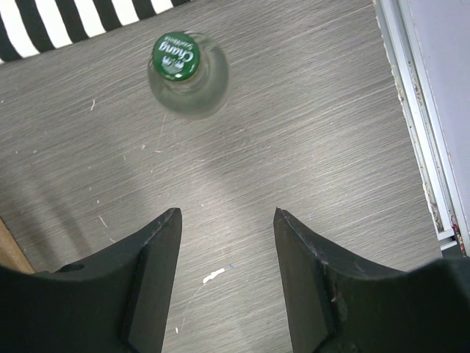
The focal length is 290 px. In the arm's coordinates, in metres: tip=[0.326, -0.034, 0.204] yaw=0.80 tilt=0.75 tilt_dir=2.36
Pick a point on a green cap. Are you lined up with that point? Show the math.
Green cap: at (175, 54)
Spot straight below the gripper: (227, 174)
Gap right in the picture ~ -0.028 m
Gap up in the picture ~ 0.085 m
Picture right, in the arm's axes = (cos(yaw), sin(yaw)) = (cos(0.80), sin(0.80)) = (0.697, 0.717)
Picture up, in the arm's axes = (-sin(yaw), cos(yaw)) = (-0.717, 0.697)
Move = gap right * picture right + gap up * picture up = -0.028 * (0.697, 0.717) + 0.085 * (-0.717, 0.697) = (-0.080, 0.039) m
Target = tip + move = (0.326, -0.034) + (-0.080, 0.039) = (0.246, 0.005) m
Distance to move = sqrt((-0.080)**2 + 0.039**2) = 0.089 m
Lined up (within 0.02 m)? 0.089 >= 0.02, so no
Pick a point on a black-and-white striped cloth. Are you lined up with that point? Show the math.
Black-and-white striped cloth: at (34, 26)
Spot straight below the gripper: (227, 174)
Gap right in the picture ~ -0.200 m
Gap up in the picture ~ 0.158 m
Picture right, in the arm's axes = (cos(yaw), sin(yaw)) = (cos(0.80), sin(0.80)) = (0.697, 0.717)
Picture up, in the arm's axes = (-sin(yaw), cos(yaw)) = (-0.717, 0.697)
Move = gap right * picture right + gap up * picture up = -0.200 * (0.697, 0.717) + 0.158 * (-0.717, 0.697) = (-0.253, -0.033) m
Target = tip + move = (0.326, -0.034) + (-0.253, -0.033) = (0.073, -0.067) m
Distance to move = sqrt((-0.253)**2 + (-0.033)**2) = 0.255 m
Lined up (within 0.02 m)? 0.255 >= 0.02, so no
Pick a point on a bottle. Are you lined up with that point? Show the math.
Bottle: at (188, 69)
Spot straight below the gripper: (227, 174)
Gap right in the picture ~ -0.021 m
Gap up in the picture ~ 0.077 m
Picture right, in the arm's axes = (cos(yaw), sin(yaw)) = (cos(0.80), sin(0.80)) = (0.697, 0.717)
Picture up, in the arm's axes = (-sin(yaw), cos(yaw)) = (-0.717, 0.697)
Move = gap right * picture right + gap up * picture up = -0.021 * (0.697, 0.717) + 0.077 * (-0.717, 0.697) = (-0.070, 0.039) m
Target = tip + move = (0.326, -0.034) + (-0.070, 0.039) = (0.256, 0.005) m
Distance to move = sqrt((-0.070)**2 + 0.039**2) = 0.080 m
Lined up (within 0.02 m)? 0.080 >= 0.02, so no
